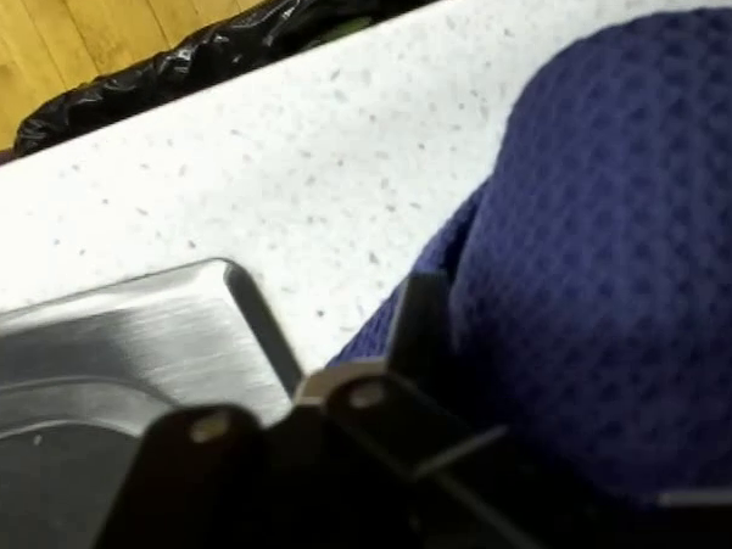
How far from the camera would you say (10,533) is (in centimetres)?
32.1

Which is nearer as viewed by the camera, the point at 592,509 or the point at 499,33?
the point at 592,509

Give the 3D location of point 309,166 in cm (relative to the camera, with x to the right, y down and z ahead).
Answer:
(-1.3, -2.7, 22.3)

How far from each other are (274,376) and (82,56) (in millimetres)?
1125

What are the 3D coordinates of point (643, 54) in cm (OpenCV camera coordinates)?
(4.3, -3.4, 13.2)

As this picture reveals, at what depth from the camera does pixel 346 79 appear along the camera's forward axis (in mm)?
211

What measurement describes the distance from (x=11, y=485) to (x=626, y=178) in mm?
243

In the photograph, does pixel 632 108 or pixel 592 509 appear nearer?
pixel 592 509

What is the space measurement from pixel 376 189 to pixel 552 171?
86mm

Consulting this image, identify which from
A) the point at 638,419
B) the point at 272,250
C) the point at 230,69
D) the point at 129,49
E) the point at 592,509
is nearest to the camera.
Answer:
the point at 592,509

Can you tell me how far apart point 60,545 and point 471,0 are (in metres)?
0.23

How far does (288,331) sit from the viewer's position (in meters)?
0.24

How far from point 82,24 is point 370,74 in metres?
1.14

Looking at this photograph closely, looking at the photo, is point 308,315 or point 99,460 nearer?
point 308,315

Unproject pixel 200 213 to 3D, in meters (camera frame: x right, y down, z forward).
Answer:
(-0.041, -0.016, 0.239)

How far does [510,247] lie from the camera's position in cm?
14.0

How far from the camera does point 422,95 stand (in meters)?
0.21

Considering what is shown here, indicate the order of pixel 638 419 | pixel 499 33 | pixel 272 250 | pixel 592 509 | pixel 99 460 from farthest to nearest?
1. pixel 99 460
2. pixel 272 250
3. pixel 499 33
4. pixel 638 419
5. pixel 592 509

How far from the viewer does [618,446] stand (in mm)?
122

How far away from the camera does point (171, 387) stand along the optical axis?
0.26 metres

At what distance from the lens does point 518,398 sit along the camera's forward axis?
13.2 centimetres

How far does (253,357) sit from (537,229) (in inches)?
4.98

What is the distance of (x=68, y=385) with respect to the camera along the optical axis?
27.0 centimetres
